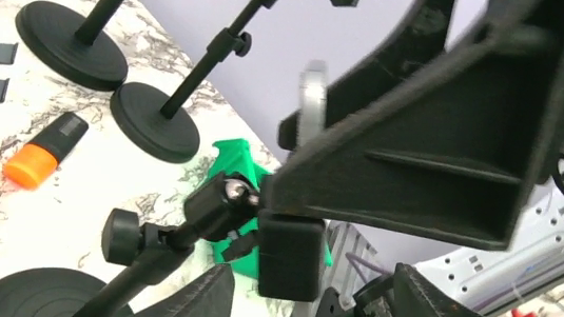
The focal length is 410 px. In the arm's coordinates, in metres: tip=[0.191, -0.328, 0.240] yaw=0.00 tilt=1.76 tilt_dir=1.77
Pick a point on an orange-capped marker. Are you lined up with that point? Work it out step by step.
Orange-capped marker: pixel (39, 157)
Where the gripper would land if it went straight down: (313, 273)
Gap right in the image ≈ -0.127 m
Gap up in the image ≈ 0.191 m
Image right, in the arm's axes = (cos(yaw), sin(yaw)) = (cos(0.00), sin(0.00)) = (1.000, 0.000)
Image up, in the arm's axes = (-sin(yaw), cos(yaw)) = (0.000, 1.000)
Move = gap right × image right + gap up × image up = -0.127 × (1.000, 0.000) + 0.191 × (0.000, 1.000) = (-0.127, 0.191) m
New position = tip + move = (0.191, -0.328) + (-0.127, 0.191) = (0.064, -0.137) m
Length of the move = √((-0.127)² + 0.191²) = 0.229 m
Lined up (within 0.02 m)? 0.229 ≥ 0.02, so no
